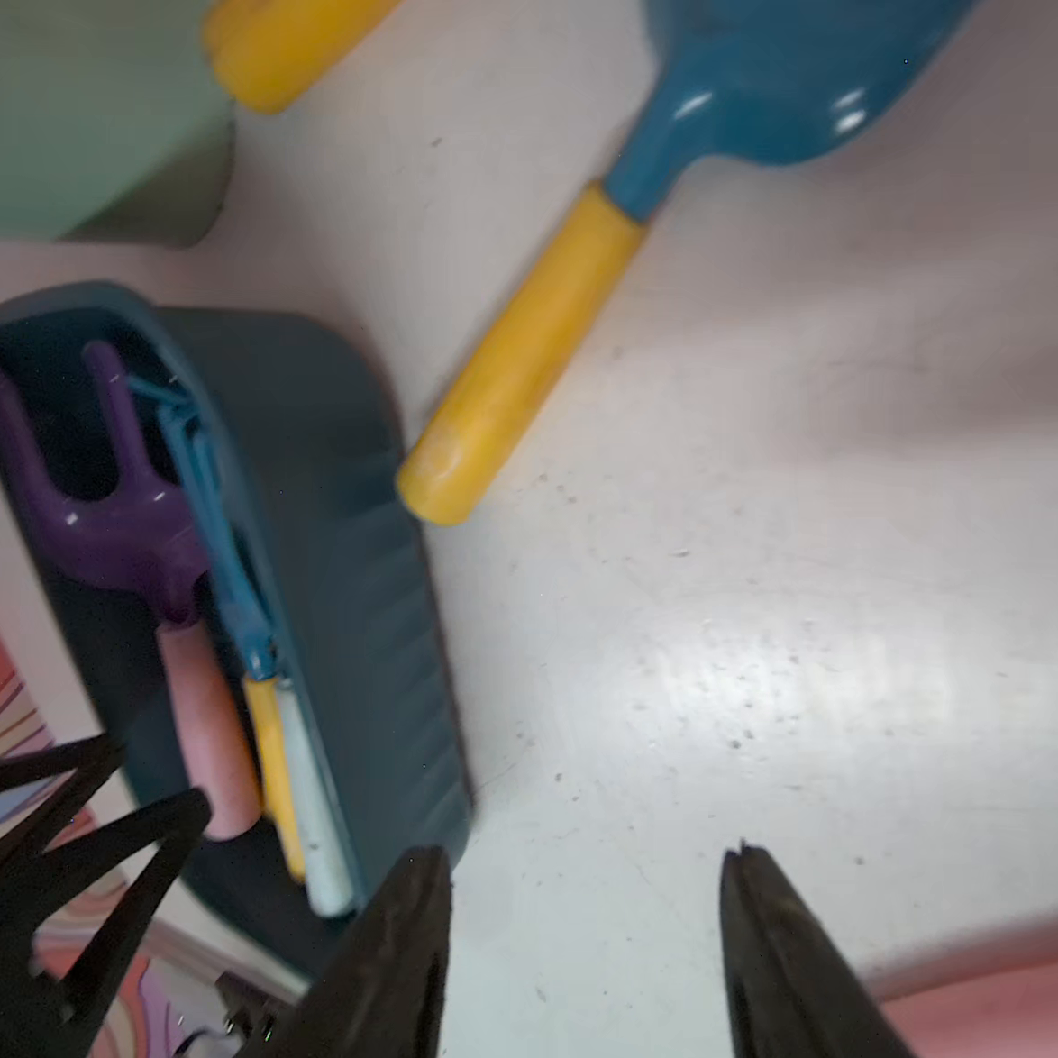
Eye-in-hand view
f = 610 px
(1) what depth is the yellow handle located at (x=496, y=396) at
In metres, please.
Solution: 0.162 m.
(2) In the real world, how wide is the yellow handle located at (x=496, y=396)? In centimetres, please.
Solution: 2.1 cm.
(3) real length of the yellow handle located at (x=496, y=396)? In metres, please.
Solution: 0.097 m.
